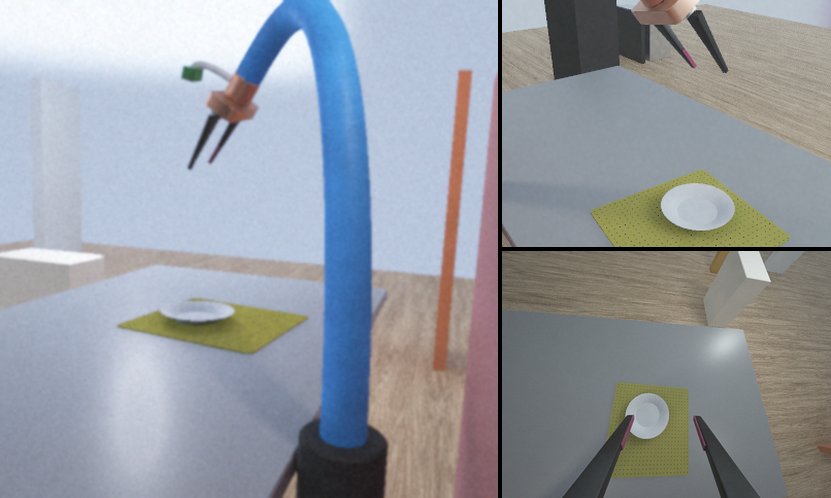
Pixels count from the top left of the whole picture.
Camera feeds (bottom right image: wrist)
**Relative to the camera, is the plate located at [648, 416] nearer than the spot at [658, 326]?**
Yes.

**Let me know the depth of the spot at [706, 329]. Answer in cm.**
Maybe 57.4 cm.

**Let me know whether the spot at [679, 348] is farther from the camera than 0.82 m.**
No.

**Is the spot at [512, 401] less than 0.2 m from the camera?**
No.

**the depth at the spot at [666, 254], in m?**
Its depth is about 1.647 m.

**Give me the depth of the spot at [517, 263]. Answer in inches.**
The spot at [517, 263] sits about 46.7 in away.

